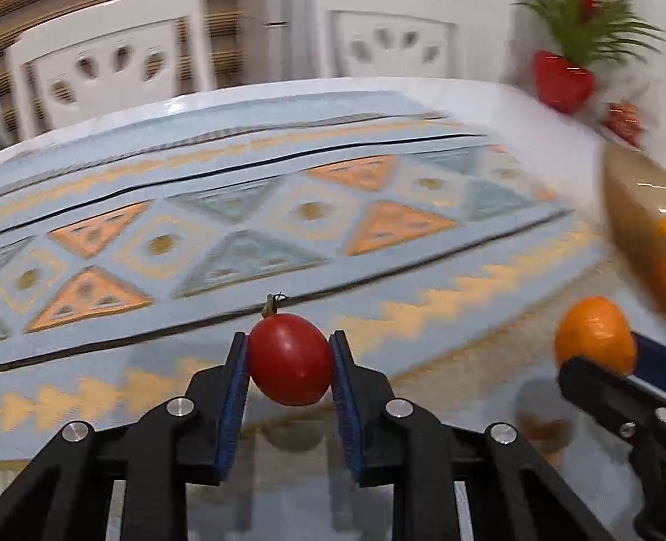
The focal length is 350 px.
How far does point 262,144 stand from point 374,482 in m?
0.271

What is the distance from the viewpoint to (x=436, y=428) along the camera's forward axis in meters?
0.072

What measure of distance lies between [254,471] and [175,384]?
5.4cm

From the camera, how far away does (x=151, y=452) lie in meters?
0.058

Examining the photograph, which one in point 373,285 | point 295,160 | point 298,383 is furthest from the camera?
point 295,160

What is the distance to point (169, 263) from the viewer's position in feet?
0.614

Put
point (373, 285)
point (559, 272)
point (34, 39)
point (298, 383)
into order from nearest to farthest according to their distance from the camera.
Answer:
1. point (298, 383)
2. point (373, 285)
3. point (559, 272)
4. point (34, 39)

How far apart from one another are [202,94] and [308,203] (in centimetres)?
31.6

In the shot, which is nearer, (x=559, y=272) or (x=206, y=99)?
(x=559, y=272)

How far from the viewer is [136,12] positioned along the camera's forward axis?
0.392 m

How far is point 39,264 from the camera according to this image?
6.74 inches

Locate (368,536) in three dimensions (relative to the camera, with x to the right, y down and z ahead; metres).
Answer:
(0.018, 0.103, 0.107)

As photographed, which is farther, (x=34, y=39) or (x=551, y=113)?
(x=551, y=113)

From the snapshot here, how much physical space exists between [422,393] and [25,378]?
7.94 inches

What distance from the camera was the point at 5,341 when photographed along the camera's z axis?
0.433 feet

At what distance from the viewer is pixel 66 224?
19.7 centimetres

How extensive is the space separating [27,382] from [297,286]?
0.522 ft

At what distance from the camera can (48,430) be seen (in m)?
0.110

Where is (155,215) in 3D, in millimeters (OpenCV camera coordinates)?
(-119, -37, 211)

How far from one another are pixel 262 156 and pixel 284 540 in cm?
25.8

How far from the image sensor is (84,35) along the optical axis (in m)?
0.370

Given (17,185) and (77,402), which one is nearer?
(77,402)

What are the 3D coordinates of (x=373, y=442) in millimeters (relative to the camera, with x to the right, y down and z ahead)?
(10, 39, 72)
